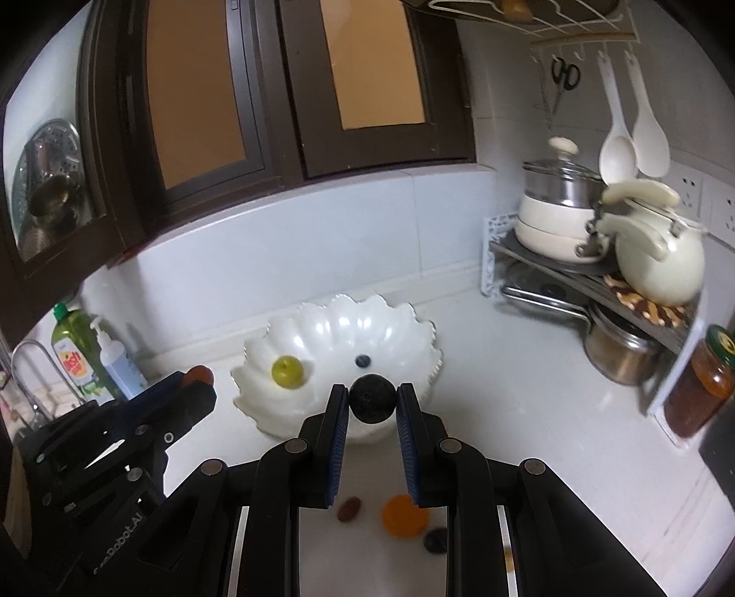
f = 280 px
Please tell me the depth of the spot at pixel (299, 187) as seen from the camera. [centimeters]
45.6
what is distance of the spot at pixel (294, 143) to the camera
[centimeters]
41.4
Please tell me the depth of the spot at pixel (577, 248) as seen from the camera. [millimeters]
321
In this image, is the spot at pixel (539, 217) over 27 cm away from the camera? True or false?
True
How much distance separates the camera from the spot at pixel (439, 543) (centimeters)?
18.8
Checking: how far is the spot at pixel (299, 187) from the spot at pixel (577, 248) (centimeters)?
46.4
